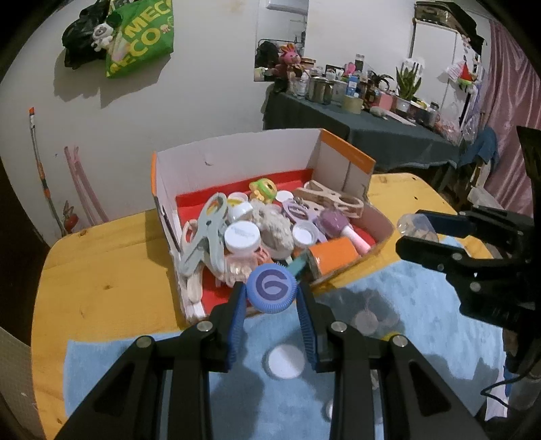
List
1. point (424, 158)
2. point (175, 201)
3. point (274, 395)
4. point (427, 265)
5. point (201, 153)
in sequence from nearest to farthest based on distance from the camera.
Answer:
1. point (427, 265)
2. point (274, 395)
3. point (201, 153)
4. point (175, 201)
5. point (424, 158)

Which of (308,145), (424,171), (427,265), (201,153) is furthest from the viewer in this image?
(424,171)

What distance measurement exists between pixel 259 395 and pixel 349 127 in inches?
27.86

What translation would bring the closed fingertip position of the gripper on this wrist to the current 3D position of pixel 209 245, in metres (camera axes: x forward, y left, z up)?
(0.077, 0.063, 0.024)

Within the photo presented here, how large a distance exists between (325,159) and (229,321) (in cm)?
34.0

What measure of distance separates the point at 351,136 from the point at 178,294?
2.157ft

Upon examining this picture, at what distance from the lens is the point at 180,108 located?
34.04 inches

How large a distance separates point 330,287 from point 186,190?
252 mm

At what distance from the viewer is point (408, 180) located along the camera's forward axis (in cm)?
47.2

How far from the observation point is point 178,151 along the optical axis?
0.251 m

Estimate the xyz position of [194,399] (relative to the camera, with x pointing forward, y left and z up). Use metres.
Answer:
(0.040, 0.021, -0.045)

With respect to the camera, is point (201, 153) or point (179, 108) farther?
point (179, 108)

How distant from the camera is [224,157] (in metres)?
0.294

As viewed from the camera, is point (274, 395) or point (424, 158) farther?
point (424, 158)

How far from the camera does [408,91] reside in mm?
805

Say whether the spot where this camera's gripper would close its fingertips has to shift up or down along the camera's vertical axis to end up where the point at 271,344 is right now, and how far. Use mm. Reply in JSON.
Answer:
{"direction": "down", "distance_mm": 78}

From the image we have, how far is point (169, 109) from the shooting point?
0.838 m

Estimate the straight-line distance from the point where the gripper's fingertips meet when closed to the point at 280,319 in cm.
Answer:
9.8

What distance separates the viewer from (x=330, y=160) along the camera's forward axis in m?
0.336

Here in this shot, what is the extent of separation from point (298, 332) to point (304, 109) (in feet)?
2.808

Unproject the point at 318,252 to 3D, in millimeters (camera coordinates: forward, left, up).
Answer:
(210, -49, -18)

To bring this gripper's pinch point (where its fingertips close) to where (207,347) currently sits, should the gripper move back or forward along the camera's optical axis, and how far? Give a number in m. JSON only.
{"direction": "back", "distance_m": 0.063}

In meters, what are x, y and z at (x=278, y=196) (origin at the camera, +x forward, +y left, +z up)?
(0.355, -0.013, 0.066)

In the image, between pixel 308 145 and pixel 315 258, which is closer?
pixel 315 258

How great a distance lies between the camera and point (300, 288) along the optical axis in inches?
4.45

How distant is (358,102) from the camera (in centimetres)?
72.6

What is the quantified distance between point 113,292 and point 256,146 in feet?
0.998
